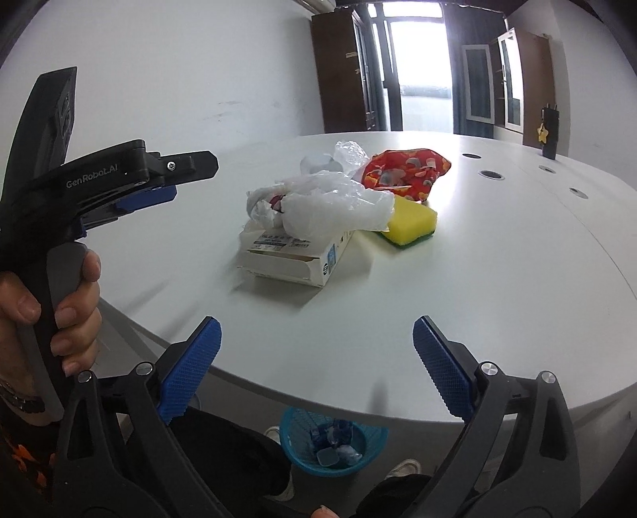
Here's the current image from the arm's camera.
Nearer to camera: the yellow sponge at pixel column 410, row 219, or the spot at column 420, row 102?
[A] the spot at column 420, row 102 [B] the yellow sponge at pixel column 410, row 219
[B]
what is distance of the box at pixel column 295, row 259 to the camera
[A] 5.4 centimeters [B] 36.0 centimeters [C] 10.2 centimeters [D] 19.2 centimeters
[D]
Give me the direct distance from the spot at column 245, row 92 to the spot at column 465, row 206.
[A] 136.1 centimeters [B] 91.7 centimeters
[A]
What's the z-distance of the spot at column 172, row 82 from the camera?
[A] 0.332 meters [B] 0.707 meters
[B]
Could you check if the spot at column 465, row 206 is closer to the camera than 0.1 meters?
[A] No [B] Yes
[A]
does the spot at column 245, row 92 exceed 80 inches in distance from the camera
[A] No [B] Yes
[A]
